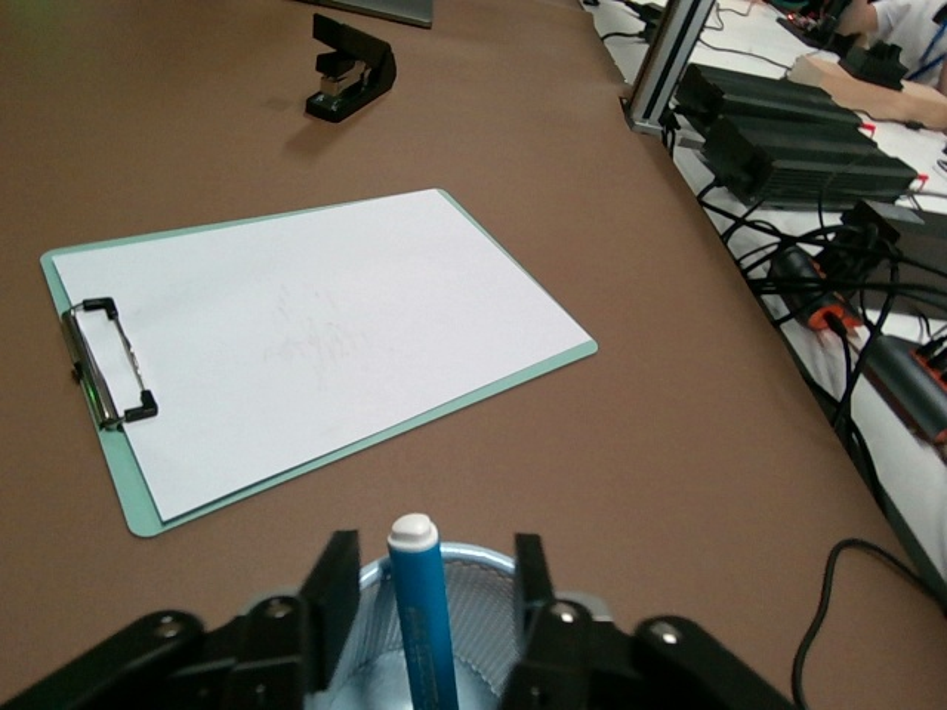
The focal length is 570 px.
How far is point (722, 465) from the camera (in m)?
0.372
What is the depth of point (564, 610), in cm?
11.5
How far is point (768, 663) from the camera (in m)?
0.285
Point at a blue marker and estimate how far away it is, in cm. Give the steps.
Position in the image: (420, 616)
Edges: (398, 616), (449, 609)
Size in pixels = √((449 − 398)² + (616 − 609)²) = 51 px
Physical size ≈ 1.5 cm
Depth = focal length × physical size / size in pixels = 570 × 1.5 / 51 = 16.8 cm
